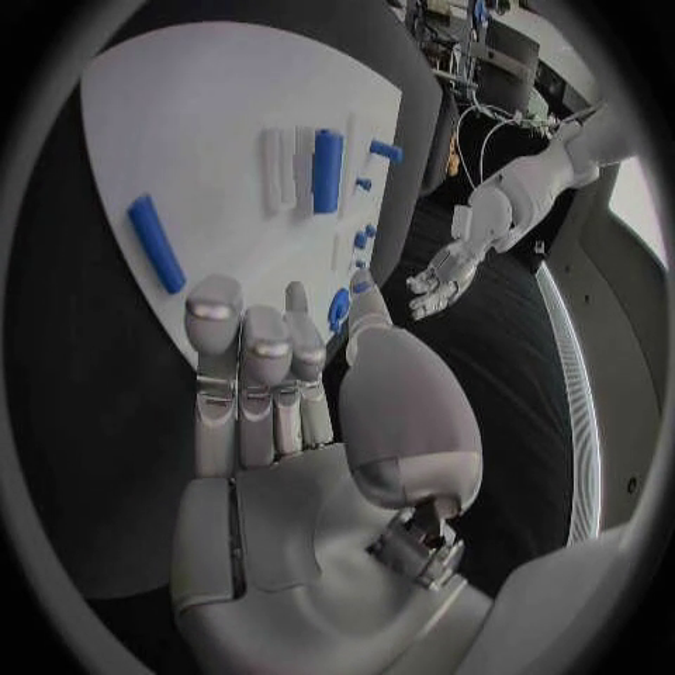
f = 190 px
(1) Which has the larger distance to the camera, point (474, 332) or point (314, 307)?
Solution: point (474, 332)
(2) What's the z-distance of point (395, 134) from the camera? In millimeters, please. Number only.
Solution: 265
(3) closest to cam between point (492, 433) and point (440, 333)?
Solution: point (492, 433)
